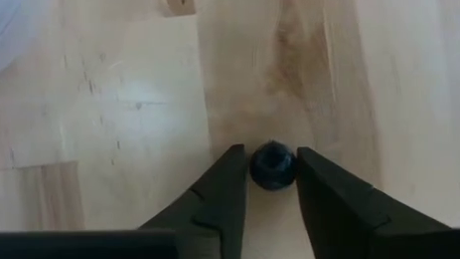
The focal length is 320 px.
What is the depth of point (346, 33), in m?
0.11
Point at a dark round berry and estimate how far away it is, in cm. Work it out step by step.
Pixel: (272, 166)
Endpoints: (272, 140), (272, 190)
Size in the image = 190 - 140 = 50 px
True size ~ 1.6 cm
Depth = focal length * true size / size in the image = 320 * 1.6 / 50 = 10.2 cm
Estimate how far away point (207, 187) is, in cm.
7.4
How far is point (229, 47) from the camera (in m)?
0.11
